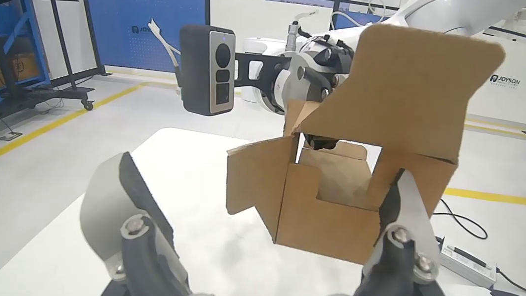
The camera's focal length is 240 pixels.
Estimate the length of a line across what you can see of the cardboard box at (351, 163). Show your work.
Physical size ~ 13.1 cm
Edge pixels: (271, 235), (487, 42)
Size in the image = sqrt((487 - 271)**2 + (235 - 42)**2) = 290 px
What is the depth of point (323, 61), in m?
0.185
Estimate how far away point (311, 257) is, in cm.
37.9
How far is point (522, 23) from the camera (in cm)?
354.8
